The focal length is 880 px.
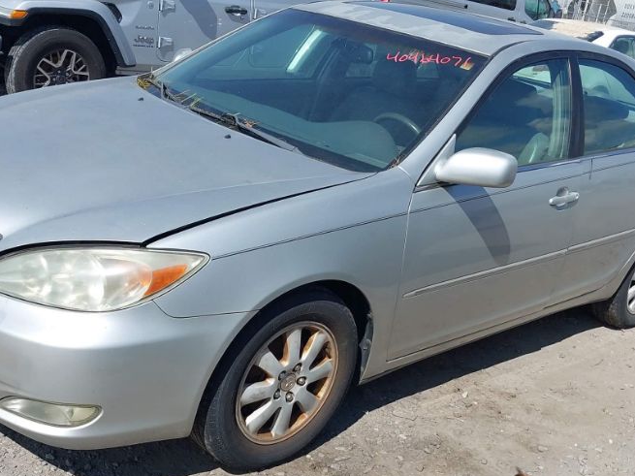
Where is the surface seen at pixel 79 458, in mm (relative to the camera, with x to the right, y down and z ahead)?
(-902, 836, 3287)

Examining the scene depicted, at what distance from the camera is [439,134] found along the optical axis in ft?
12.1

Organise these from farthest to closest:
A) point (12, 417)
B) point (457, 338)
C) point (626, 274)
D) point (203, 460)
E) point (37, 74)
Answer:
point (37, 74) → point (626, 274) → point (457, 338) → point (203, 460) → point (12, 417)

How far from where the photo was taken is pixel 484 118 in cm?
388

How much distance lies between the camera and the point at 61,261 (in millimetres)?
2807

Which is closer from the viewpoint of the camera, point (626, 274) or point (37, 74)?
point (626, 274)

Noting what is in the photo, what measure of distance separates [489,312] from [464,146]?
82 centimetres

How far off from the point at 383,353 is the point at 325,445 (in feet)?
1.50

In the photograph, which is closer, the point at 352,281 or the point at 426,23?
the point at 352,281

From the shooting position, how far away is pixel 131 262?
2.80 metres

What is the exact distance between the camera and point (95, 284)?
2775 millimetres

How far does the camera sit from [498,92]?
13.0 ft

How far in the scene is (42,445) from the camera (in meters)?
3.31

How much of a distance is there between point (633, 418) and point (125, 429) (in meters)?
2.70

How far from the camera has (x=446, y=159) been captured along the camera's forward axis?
362 cm

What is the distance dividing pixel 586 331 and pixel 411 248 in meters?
2.36

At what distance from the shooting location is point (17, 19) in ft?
24.4

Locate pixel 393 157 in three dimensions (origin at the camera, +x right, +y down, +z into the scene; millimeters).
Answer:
(309, -329, 3605)

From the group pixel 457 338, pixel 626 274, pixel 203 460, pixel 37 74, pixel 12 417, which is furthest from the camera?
pixel 37 74

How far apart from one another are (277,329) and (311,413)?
0.50 metres

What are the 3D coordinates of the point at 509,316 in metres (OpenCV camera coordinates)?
(0.93, 0.38, 4.28)

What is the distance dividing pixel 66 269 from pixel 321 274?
90cm

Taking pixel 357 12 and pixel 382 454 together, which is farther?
pixel 357 12
